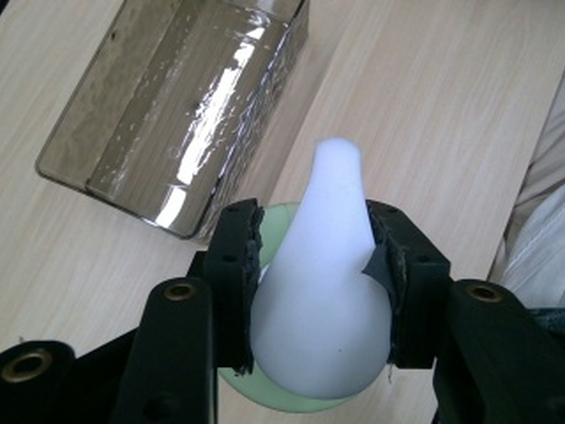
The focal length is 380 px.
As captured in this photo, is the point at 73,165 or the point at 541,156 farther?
the point at 541,156

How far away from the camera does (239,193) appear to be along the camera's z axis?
390 mm

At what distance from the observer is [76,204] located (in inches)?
15.55

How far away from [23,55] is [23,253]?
0.742ft

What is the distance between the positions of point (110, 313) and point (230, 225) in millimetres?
335

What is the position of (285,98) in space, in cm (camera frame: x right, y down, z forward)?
(0.3, -12.0, 40.4)

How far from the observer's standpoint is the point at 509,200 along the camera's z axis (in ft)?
1.234

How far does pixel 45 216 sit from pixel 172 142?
15.4cm

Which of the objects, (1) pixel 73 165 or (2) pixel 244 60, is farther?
(2) pixel 244 60

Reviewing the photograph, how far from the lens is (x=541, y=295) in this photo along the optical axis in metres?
0.357

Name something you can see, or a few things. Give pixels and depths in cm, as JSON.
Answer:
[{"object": "bin", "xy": [175, 106], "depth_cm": 40.5}]

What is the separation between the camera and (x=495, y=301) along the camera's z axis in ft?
0.225

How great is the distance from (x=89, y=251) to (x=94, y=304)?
0.175 ft

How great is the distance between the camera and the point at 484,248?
1.216ft

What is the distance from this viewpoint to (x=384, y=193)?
38.3 cm

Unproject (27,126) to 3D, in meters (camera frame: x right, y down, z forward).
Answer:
(-0.280, -0.094, 0.413)

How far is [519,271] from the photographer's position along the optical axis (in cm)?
36.9

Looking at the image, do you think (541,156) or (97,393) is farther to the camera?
(541,156)
